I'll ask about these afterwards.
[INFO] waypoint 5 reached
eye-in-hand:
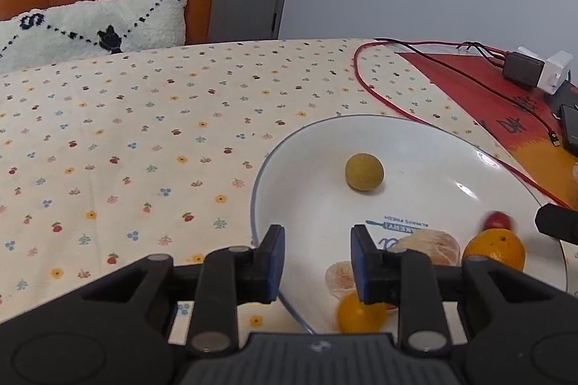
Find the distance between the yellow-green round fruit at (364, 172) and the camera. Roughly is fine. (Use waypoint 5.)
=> approximately 10 inches
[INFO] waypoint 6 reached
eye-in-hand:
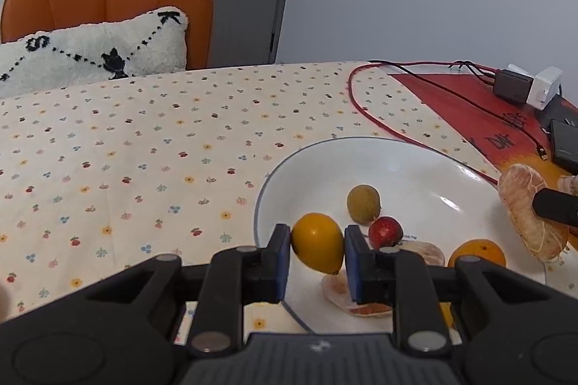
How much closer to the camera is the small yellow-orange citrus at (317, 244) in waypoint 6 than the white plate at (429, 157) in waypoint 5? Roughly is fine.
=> 5 inches
